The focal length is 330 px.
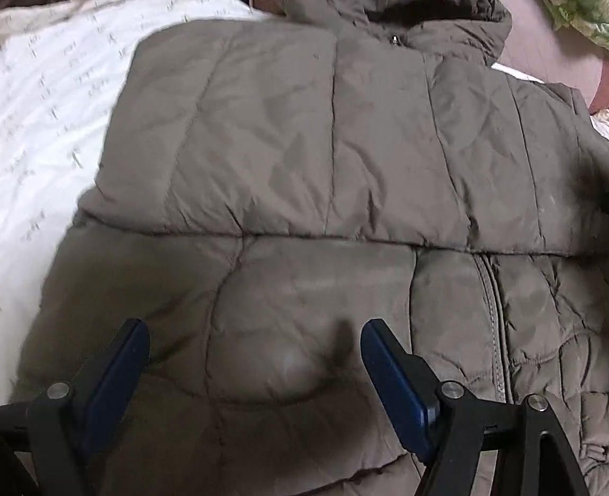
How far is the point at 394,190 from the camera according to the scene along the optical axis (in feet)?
0.501

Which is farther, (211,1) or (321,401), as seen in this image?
(211,1)

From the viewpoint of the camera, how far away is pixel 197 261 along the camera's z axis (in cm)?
14.4

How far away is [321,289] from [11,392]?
18.1cm

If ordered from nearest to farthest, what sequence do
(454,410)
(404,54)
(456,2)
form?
(454,410) < (404,54) < (456,2)

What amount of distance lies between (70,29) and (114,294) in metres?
0.467

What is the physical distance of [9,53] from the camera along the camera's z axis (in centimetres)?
27.0

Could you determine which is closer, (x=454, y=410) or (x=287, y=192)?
(x=454, y=410)

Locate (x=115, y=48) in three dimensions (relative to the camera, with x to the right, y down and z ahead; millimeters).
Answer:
(-219, -242, 289)

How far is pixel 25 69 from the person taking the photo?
27.0 centimetres

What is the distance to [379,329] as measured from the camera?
11.0 cm

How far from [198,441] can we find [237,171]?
0.385 feet

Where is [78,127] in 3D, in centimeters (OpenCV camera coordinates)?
(-19.8, -10.8, 22.4)

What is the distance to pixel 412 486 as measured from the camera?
0.106m

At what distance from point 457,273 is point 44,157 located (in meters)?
0.315

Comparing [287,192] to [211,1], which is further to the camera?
[211,1]

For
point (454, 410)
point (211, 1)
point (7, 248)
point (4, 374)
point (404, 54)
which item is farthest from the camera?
point (211, 1)

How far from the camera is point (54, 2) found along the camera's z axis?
0.969ft

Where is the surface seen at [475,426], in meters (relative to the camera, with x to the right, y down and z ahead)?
(0.043, 0.043, 0.063)

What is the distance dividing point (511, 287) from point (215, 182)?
0.584 ft

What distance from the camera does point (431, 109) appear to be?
0.181m

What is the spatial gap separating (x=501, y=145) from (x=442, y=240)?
84 millimetres

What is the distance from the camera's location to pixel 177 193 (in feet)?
0.461
